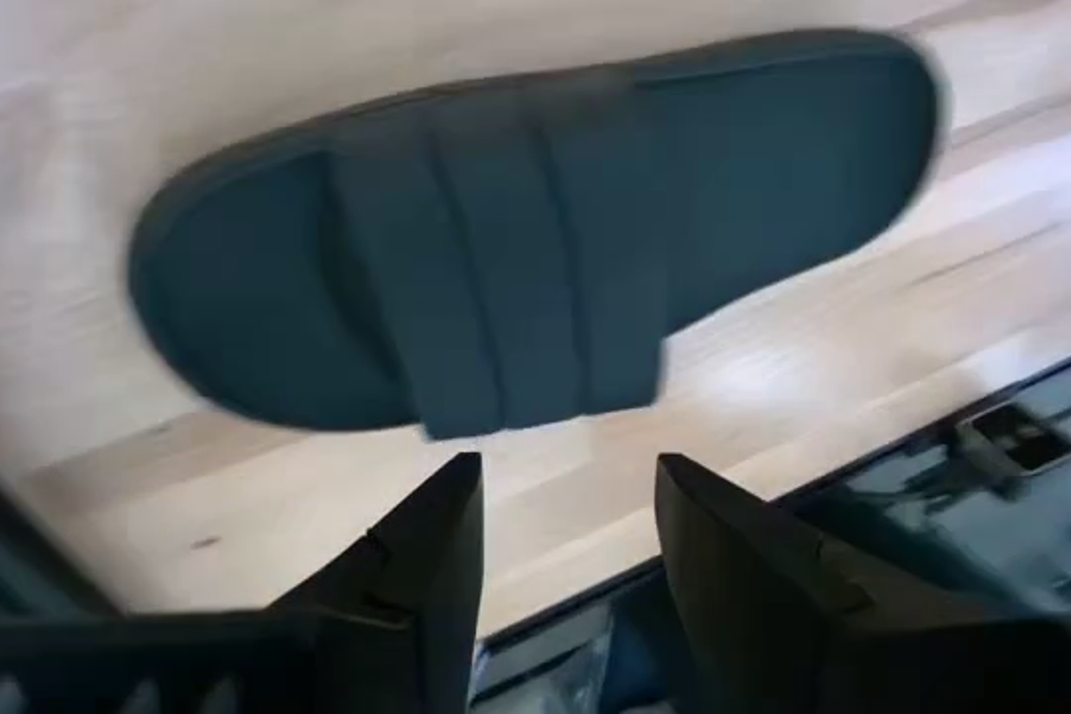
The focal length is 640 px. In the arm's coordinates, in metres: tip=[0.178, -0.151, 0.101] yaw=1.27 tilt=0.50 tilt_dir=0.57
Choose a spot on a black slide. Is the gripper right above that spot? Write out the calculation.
Black slide: at (528, 250)
Going straight down, the gripper lands at: (446, 286)
Error right in the image: about 0.021 m
Error up in the image: about 0.007 m
Image right, in the arm's axes = (cos(yaw), sin(yaw)) = (cos(1.27), sin(1.27)) = (0.296, 0.955)
Image up, in the arm's axes = (-sin(yaw), cos(yaw)) = (-0.955, 0.296)
Move = error right * image right + error up * image up = 0.021 * (0.296, 0.955) + 0.007 * (-0.955, 0.296) = (0.000, 0.022) m
Goal = tip + move = (0.178, -0.151) + (0.000, 0.022) = (0.178, -0.129) m
Distance to move = sqrt(0.000^2 + 0.022^2) = 0.022 m
Lined up (within 0.02 m)? 0.022 >= 0.02, so no
